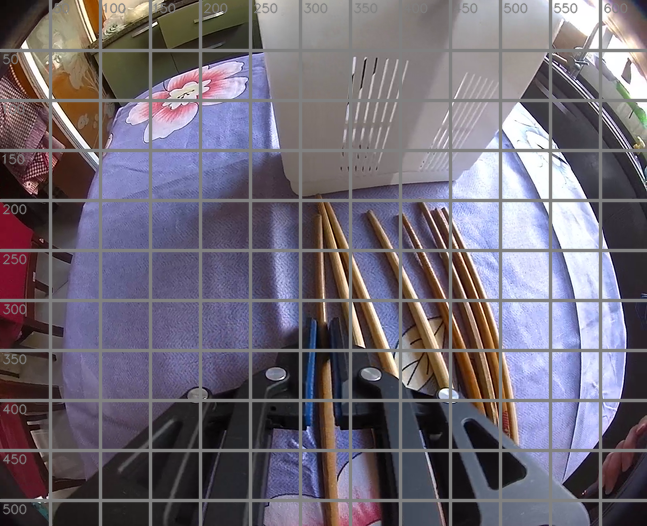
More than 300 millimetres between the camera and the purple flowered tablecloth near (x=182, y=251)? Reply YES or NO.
NO.
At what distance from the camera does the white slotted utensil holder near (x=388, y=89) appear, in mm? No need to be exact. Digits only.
83
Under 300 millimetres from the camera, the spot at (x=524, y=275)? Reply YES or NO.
YES.
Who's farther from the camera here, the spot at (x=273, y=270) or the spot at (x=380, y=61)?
spot at (x=273, y=270)
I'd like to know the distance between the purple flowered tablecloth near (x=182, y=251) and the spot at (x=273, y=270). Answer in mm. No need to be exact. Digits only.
63
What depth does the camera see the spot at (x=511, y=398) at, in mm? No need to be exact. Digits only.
102
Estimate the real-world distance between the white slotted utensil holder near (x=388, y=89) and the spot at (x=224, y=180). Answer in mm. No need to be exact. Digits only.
126
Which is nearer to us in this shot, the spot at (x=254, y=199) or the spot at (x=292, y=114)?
spot at (x=292, y=114)
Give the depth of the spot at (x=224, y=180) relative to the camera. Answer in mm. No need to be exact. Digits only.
161
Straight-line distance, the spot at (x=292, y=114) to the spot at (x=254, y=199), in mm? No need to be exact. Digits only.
74
